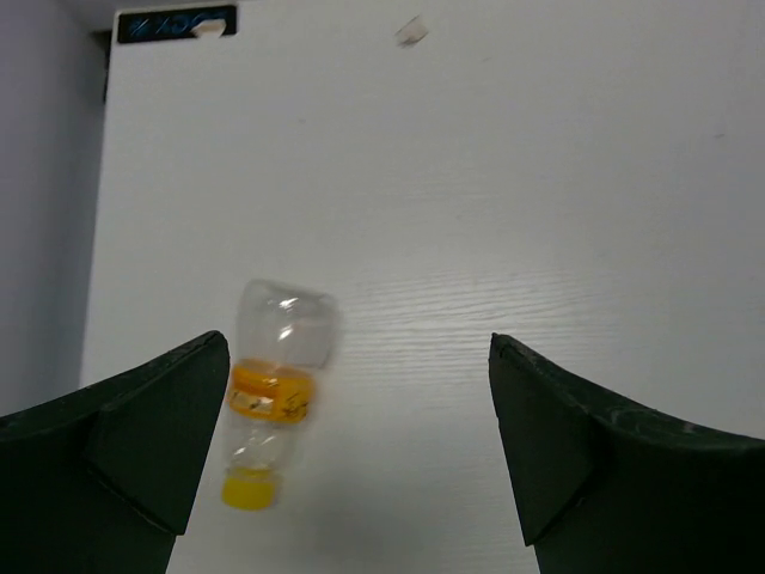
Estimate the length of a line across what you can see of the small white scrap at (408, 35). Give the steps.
True size ≈ 3.1 cm
Edge pixels: (398, 44), (425, 22)
Size in the image = √((425 - 398)² + (44 - 22)²) = 35 px
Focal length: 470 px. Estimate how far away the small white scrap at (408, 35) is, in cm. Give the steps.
Distance from the camera = focal length × true size / size in the image = 470 × 3.1 / 35 = 41.6 cm
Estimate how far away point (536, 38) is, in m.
0.395
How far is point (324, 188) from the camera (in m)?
0.375
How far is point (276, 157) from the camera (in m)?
0.384
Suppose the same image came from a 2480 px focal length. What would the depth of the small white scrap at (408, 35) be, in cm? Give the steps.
Distance from the camera = focal length × true size / size in the image = 2480 × 3.1 / 35 = 219.7 cm
